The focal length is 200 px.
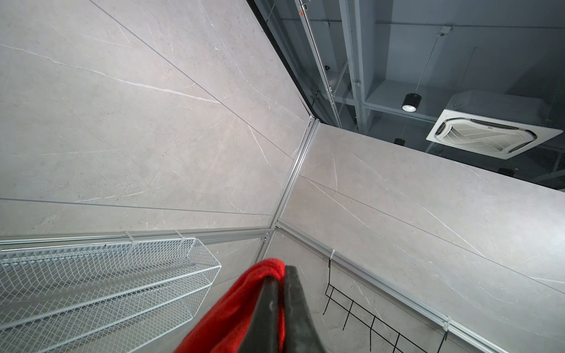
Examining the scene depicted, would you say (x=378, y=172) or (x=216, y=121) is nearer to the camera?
(x=216, y=121)

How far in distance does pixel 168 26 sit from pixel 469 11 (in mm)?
2990

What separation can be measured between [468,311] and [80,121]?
3.280 feet

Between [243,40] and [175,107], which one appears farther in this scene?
[243,40]

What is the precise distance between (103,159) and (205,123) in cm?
19.0

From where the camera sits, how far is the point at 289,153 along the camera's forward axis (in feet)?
2.731

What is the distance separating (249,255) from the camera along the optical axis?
0.820 meters

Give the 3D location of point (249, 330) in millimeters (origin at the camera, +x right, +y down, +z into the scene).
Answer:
(-11, 49, 64)

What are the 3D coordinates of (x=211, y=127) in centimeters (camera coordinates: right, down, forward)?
(-16.5, -8.8, 45.9)

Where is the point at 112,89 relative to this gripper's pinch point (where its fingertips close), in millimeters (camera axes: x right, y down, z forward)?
(-250, -159, 197)

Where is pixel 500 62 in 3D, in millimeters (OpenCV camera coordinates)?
(2539, -1146, 2297)

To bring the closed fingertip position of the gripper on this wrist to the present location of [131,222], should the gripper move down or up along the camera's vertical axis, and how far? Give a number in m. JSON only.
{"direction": "down", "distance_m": 0.049}

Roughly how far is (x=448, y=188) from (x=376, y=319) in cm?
48.2

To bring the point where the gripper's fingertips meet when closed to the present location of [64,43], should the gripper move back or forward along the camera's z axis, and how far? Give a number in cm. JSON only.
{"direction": "forward", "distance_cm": 14.5}

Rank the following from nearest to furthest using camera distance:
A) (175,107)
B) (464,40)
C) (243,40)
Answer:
(175,107)
(243,40)
(464,40)

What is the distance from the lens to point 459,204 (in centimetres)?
64.8

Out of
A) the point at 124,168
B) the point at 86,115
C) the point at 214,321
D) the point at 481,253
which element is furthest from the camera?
the point at 481,253

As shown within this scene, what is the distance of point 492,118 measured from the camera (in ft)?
6.858

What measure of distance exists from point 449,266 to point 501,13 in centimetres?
264.9

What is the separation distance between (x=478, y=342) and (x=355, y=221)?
1.403ft

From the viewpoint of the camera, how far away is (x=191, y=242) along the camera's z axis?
478mm

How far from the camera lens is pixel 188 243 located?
1.552 ft

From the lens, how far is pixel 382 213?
0.734m

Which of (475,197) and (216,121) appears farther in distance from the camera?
(475,197)

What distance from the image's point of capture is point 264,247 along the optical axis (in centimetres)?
87.9

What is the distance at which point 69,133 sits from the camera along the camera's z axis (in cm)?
26.9

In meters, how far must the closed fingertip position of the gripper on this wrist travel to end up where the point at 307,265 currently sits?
0.782
